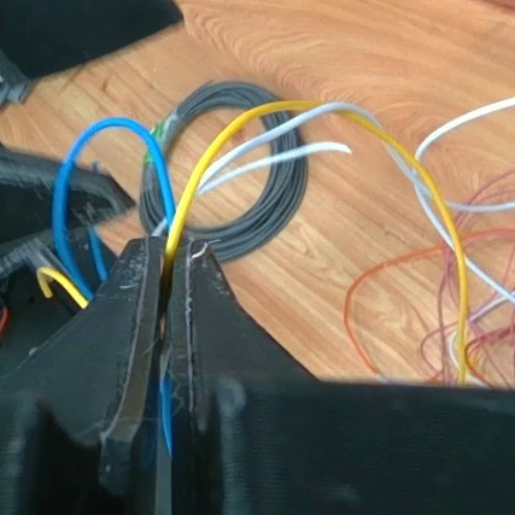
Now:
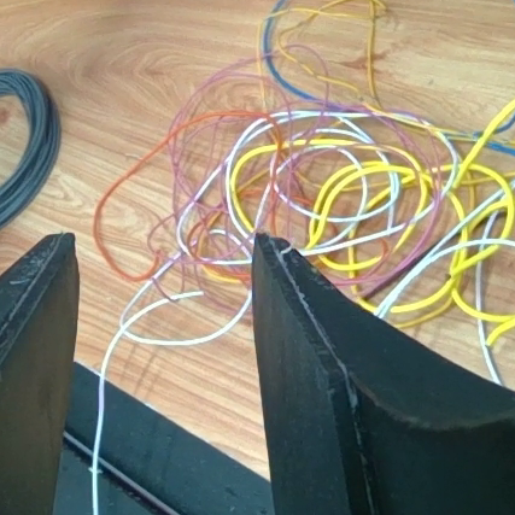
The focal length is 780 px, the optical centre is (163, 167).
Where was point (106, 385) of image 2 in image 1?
hidden
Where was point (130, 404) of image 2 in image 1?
hidden
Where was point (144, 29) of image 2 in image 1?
[422, 85]
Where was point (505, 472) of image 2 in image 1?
on the gripper
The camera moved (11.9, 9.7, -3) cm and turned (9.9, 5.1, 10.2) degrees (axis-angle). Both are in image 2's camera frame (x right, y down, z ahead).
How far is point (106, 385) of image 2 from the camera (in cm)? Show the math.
Same point in image 1: hidden, so can't triangulate
Depth by eye ≈ 41.0 cm
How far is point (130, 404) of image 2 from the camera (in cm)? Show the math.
Same point in image 1: hidden, so can't triangulate
Depth by eye ≈ 39.7 cm
